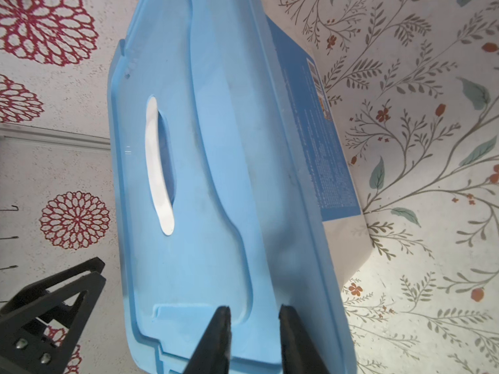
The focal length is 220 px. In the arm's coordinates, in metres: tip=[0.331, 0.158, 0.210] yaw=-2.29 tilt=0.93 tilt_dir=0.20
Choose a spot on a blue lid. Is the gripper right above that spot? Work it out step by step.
Blue lid: pixel (243, 254)
Going straight down, the gripper lands at: (392, 250)
Gap right in the image ~ -0.023 m
Gap up in the image ~ 0.020 m
Image right, in the arm's axes = (cos(yaw), sin(yaw)) = (cos(-2.29), sin(-2.29)) = (-0.659, -0.752)
Image up, in the arm's axes = (-sin(yaw), cos(yaw)) = (0.752, -0.659)
Move = gap right * image right + gap up * image up = -0.023 * (-0.659, -0.752) + 0.020 * (0.752, -0.659) = (0.030, 0.004) m
Target = tip + move = (0.331, 0.158) + (0.030, 0.004) = (0.361, 0.162) m
Length of the move = sqrt(0.030**2 + 0.004**2) = 0.030 m
Lined up (within 0.02 m)? 0.030 >= 0.02, so no
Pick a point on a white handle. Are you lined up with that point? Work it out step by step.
White handle: pixel (162, 203)
Going straight down, the gripper lands at: (392, 250)
Gap right in the image ~ -0.112 m
Gap up in the image ~ 0.046 m
Image right, in the arm's axes = (cos(yaw), sin(yaw)) = (cos(-2.29), sin(-2.29)) = (-0.659, -0.752)
Image up, in the arm's axes = (-sin(yaw), cos(yaw)) = (0.752, -0.659)
Move = gap right * image right + gap up * image up = -0.112 * (-0.659, -0.752) + 0.046 * (0.752, -0.659) = (0.108, 0.054) m
Target = tip + move = (0.331, 0.158) + (0.108, 0.054) = (0.439, 0.212) m
Length of the move = sqrt(0.108**2 + 0.054**2) = 0.121 m
Lined up (within 0.02 m)? 0.121 >= 0.02, so no
